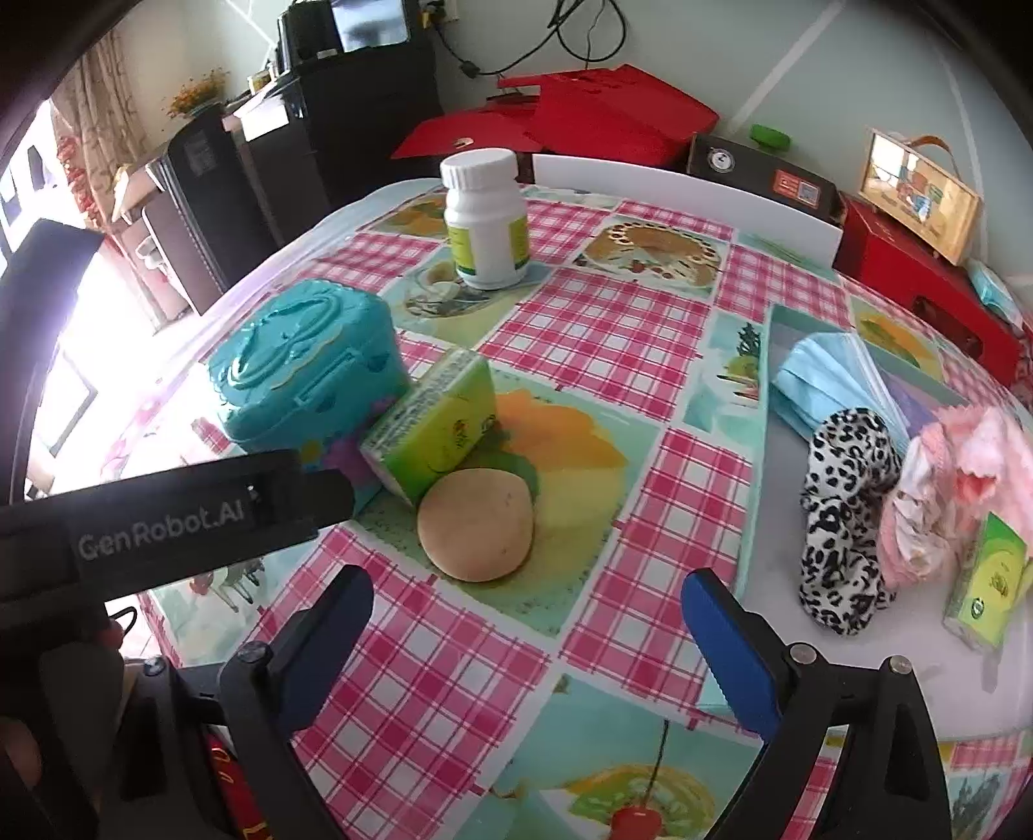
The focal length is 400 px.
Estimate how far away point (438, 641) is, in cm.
14.6
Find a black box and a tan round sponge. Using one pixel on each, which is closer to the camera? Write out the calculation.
Black box: at (762, 168), depth ≈ 30.1 cm
Tan round sponge: at (476, 525), depth ≈ 15.9 cm
Comparison: 15.9 < 30.1
Closer to the camera: tan round sponge
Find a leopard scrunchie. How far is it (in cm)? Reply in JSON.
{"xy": [842, 517], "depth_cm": 11.9}
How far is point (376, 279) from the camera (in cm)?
30.8
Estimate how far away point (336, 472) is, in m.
0.129
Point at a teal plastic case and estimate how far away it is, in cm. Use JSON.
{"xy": [303, 371], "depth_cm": 12.0}
